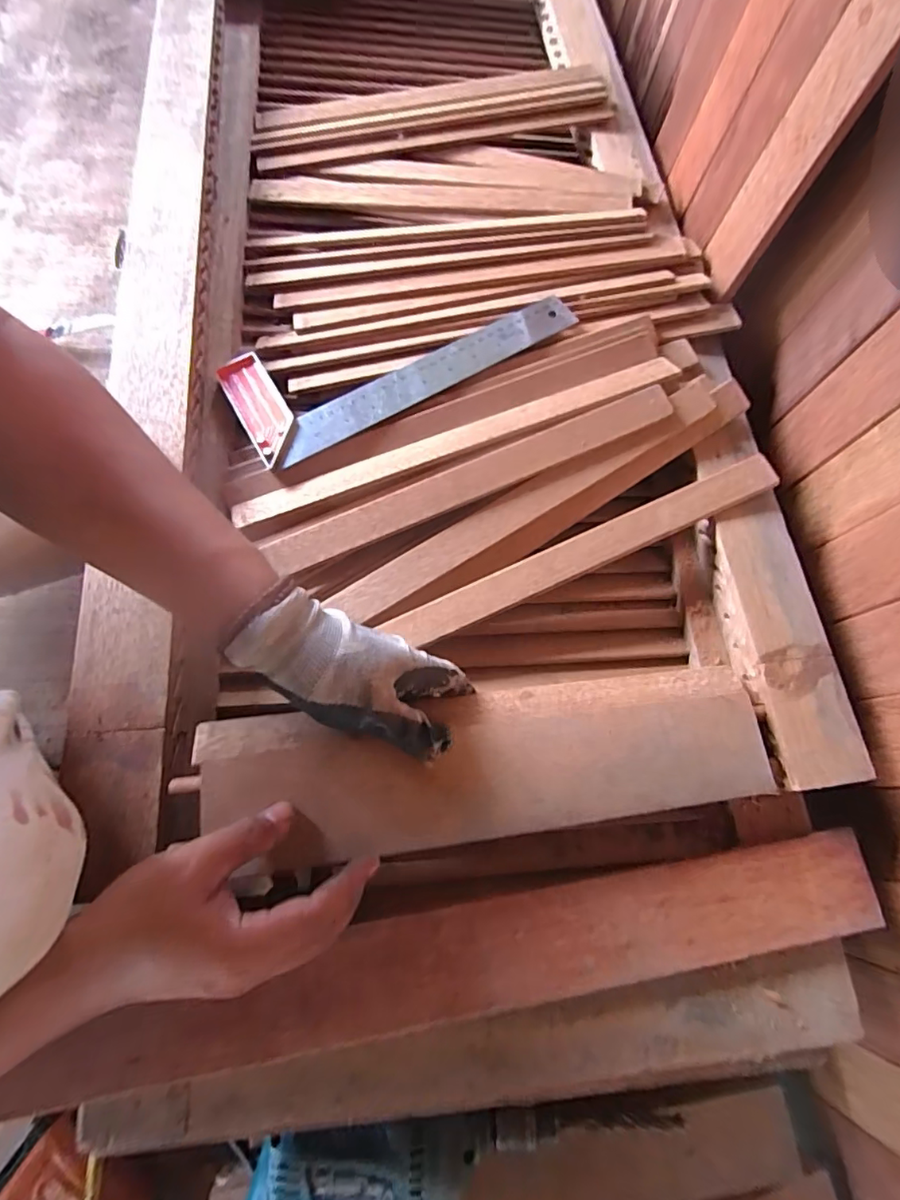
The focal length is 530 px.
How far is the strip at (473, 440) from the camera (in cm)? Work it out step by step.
Endpoints: (239, 519), (674, 366)
True size: about 38.4 cm
Size in the image = sqrt((674 - 239)^2 + (519 - 366)^2) = 461 px
Distance from the camera = focal length * true size / size in the image = 530 * 38.4 / 461 = 44.1 cm
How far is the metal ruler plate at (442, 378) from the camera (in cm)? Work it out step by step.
Endpoints: (287, 446), (569, 309)
True size: about 27.4 cm
Size in the image = sqrt((569 - 287)^2 + (446 - 309)^2) = 314 px
Distance from the camera = focal length * true size / size in the image = 530 * 27.4 / 314 = 46.2 cm
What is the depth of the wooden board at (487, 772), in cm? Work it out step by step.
Endpoints: (200, 801), (762, 733)
True size: about 38.0 cm
Size in the image = sqrt((762 - 200)^2 + (801 - 733)^2) = 566 px
Distance from the camera = focal length * true size / size in the image = 530 * 38.0 / 566 = 35.6 cm
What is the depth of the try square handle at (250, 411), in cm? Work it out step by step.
Endpoints: (227, 362), (280, 455)
True size: about 9.3 cm
Size in the image = sqrt((280 - 227)^2 + (455 - 362)^2) = 107 px
Distance from the camera = focal length * true size / size in the image = 530 * 9.3 / 107 = 46.1 cm
